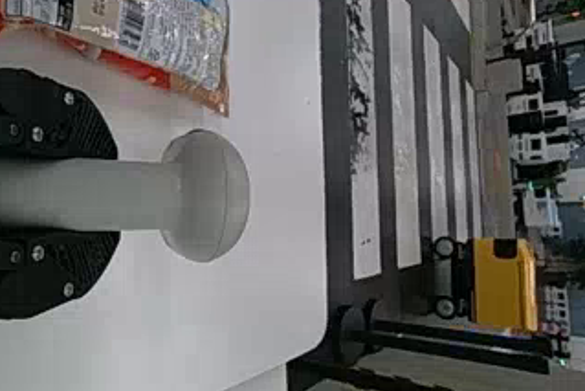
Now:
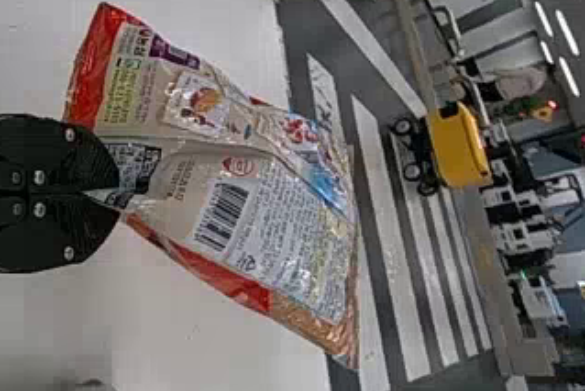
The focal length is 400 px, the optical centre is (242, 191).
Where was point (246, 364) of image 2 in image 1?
[256, 203]
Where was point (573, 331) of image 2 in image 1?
[564, 240]
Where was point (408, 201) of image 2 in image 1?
[428, 102]
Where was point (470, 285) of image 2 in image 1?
[475, 189]
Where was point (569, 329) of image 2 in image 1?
[561, 239]
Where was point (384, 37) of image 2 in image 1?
out of view
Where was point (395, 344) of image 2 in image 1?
[391, 234]
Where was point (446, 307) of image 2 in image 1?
[446, 205]
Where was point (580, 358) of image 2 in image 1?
[564, 265]
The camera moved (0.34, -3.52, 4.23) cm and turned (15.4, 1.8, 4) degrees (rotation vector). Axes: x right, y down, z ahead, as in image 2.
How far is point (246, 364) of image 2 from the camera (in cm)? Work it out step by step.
Same point in image 1: (256, 203)
Lens distortion: small
Without the rotation = (256, 203) rotated by (-15.4, -1.8, -4) degrees = (248, 313)
Parallax in y = 313 - 364 = -51 px
Pixels from centre = 313 - 191 = 122 px
Depth = (focal length * move down - pixels from centre * move ahead) / parallax = (400 * (-3.52) - 122 * 4.23) / (-51) = (-1408 - 516.06) / (-51) = -1924.06 / (-51) = 37.7 cm
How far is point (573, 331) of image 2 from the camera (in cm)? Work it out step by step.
Same point in image 1: (564, 240)
Lens distortion: small
Without the rotation = (564, 240) rotated by (-15.4, -1.8, -4) degrees = (570, 329)
Parallax in x = 570 - 573 = -3 px, too small to triangulate
Depth ~ 1026.1 cm
